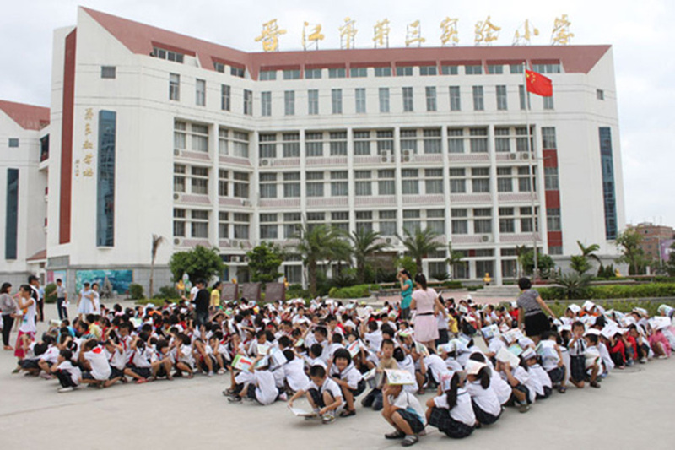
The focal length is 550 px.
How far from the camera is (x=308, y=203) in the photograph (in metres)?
43.6

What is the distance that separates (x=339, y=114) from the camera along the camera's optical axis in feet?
143

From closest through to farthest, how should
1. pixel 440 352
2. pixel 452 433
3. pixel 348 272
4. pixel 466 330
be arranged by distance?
pixel 452 433, pixel 440 352, pixel 466 330, pixel 348 272

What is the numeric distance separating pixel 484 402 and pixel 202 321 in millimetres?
7870

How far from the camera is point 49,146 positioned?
144 feet

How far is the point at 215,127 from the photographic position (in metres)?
41.3

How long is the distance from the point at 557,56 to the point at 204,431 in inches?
1814

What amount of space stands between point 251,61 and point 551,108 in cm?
2432

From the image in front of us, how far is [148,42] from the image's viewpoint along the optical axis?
3938 centimetres

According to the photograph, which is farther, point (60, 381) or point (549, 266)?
point (549, 266)

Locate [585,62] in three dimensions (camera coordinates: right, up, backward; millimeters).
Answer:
(20265, 13280, -44969)

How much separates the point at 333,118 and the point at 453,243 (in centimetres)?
1356

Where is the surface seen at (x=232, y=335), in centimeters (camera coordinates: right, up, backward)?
(-193, -203, -1015)

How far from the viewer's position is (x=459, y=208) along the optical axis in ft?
144

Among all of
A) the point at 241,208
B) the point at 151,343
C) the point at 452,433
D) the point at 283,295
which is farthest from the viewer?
the point at 241,208

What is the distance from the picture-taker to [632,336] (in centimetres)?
988

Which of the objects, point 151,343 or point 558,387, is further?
point 151,343

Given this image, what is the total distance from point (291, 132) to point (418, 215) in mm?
12067

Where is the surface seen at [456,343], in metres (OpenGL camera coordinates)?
(1.63, -1.63, -7.59)

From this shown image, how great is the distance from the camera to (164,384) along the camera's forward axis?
9125 millimetres

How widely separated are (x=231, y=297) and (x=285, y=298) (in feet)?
10.0

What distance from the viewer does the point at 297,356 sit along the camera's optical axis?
789cm

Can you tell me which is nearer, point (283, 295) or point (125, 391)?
point (125, 391)
